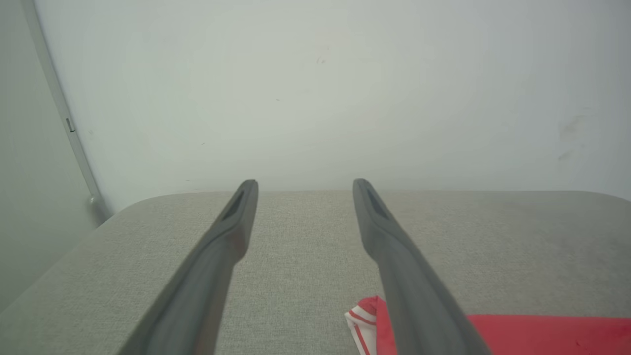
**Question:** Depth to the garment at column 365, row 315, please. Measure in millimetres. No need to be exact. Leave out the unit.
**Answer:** 235

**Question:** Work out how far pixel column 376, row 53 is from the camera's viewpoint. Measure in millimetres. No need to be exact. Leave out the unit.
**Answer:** 572

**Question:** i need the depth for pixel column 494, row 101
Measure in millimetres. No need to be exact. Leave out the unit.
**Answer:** 625

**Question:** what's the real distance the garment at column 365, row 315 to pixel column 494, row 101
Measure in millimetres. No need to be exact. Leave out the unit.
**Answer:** 658

